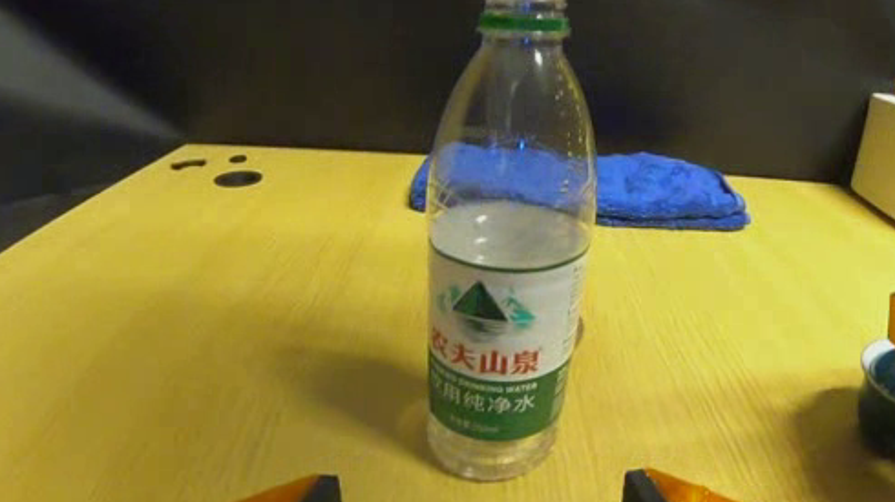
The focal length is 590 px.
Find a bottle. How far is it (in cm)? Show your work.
Pixel: (508, 201)
Edge pixels: (428, 230), (590, 230)
Apparent size = 590 - 428 = 162 px
True size ≈ 5.7 cm
Distance from the camera = focal length · true size / apparent size = 590 · 5.7 / 162 = 20.8 cm
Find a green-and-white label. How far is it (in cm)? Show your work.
Pixel: (501, 311)
Edge pixels: (430, 343), (571, 348)
Apparent size = √((571 - 430)² + (348 - 343)²) = 141 px
True size ≈ 5.4 cm
Distance from the camera = focal length · true size / apparent size = 590 · 5.4 / 141 = 22.6 cm
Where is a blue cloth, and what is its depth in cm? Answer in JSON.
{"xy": [654, 192], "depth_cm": 58.5}
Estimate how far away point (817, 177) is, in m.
0.743
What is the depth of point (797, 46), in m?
0.628
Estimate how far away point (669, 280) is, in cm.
45.8
